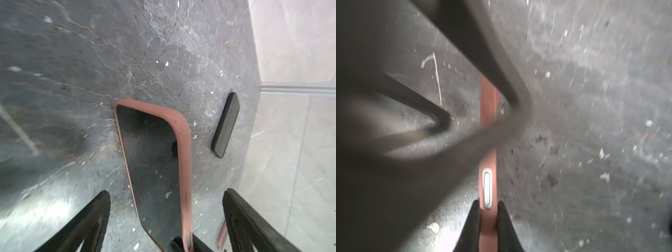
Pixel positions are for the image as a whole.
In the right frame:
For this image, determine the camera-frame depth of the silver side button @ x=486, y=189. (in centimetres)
8 centimetres

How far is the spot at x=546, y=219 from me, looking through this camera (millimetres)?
158 millimetres

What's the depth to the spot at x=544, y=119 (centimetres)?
18 centimetres

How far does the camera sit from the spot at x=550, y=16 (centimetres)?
22 centimetres

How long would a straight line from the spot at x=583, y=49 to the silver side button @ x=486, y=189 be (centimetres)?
22 centimetres

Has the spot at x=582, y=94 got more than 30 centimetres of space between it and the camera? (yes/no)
no

